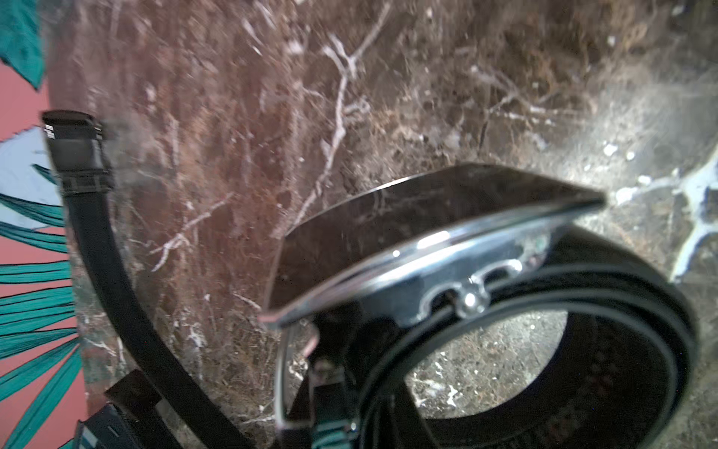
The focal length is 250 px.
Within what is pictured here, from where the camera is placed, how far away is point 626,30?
0.450 feet

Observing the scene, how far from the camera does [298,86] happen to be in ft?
0.67

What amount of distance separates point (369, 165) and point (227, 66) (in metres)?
0.15

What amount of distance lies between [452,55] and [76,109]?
417mm

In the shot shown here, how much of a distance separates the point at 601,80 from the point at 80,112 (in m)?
0.47

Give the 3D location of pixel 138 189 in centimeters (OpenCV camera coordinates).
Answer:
(-25.1, -3.1, 29.5)

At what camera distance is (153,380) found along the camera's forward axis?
0.33 meters

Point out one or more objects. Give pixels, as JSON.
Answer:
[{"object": "shiny buckle", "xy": [427, 249]}]

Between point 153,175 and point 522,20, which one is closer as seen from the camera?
point 522,20

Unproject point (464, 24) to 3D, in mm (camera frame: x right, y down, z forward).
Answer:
(71, -114, 159)

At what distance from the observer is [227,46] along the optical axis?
21.7 cm

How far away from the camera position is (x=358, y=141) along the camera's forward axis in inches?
7.82

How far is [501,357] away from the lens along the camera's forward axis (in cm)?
20.0

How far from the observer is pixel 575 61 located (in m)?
0.15

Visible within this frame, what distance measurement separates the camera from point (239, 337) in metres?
0.30

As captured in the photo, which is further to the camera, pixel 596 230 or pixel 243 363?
pixel 243 363

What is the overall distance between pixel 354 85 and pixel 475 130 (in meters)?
0.09
